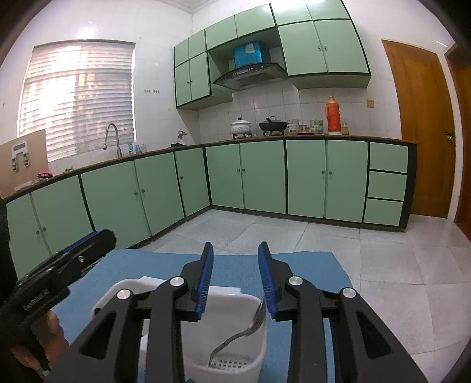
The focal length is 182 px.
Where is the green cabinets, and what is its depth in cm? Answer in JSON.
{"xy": [265, 176], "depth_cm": 171.9}
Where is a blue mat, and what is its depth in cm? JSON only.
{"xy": [308, 265], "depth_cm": 33.1}
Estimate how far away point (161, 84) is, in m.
1.92
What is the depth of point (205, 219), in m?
1.93
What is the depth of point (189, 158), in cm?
185.3
